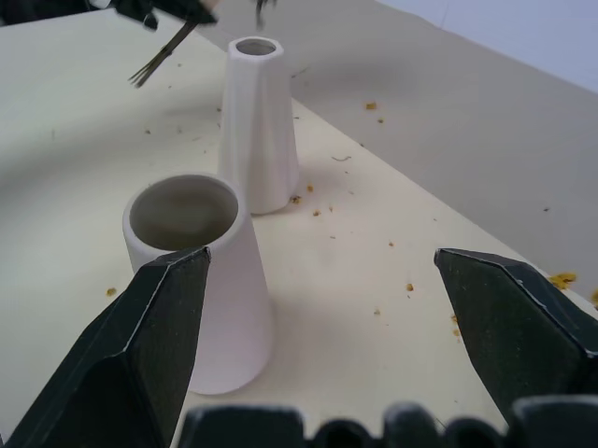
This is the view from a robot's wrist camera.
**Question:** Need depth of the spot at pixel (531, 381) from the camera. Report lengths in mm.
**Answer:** 67

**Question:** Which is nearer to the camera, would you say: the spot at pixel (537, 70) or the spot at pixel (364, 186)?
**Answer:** spot at pixel (364, 186)

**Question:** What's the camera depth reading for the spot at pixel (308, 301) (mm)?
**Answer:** 292

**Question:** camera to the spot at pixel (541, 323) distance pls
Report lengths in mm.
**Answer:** 64

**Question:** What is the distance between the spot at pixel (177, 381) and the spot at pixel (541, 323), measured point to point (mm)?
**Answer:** 70

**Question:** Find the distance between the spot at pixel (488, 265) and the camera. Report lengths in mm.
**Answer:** 80

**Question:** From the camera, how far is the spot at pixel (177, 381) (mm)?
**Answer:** 75

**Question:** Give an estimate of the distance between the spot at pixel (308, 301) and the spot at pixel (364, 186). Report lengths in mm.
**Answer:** 152

